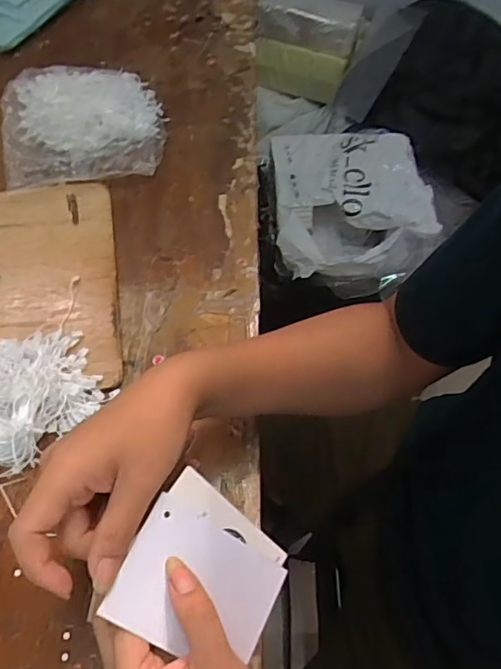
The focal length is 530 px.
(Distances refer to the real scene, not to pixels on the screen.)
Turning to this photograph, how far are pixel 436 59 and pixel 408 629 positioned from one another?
3.641 ft

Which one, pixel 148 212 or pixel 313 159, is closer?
pixel 148 212

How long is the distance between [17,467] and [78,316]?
0.138 meters

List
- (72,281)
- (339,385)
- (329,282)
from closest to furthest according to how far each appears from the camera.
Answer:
(339,385), (72,281), (329,282)

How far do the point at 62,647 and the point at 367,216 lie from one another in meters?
0.759

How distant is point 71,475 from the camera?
0.277m

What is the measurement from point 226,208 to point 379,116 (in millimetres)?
750

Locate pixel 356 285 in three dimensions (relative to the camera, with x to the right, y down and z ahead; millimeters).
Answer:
(179, -83, 895)

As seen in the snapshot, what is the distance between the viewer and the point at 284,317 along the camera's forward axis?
3.033ft

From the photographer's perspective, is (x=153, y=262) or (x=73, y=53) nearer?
(x=153, y=262)

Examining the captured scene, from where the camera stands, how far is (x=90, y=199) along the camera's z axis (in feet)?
1.828

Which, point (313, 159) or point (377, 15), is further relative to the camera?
point (377, 15)

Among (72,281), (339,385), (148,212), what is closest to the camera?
(339,385)

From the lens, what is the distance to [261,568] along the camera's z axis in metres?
0.334

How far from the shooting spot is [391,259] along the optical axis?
888 mm

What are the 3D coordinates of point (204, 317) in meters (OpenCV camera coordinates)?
(-0.042, -0.015, 0.486)

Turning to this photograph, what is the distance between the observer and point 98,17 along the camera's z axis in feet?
2.473

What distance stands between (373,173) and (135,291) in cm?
58.8

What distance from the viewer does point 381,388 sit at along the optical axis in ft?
1.361

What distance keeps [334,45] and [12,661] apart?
49.08 inches

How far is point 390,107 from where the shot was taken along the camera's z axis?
1157 mm

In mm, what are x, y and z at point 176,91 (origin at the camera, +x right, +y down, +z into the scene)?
(-92, -302, 660)

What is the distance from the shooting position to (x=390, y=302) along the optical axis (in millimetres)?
436
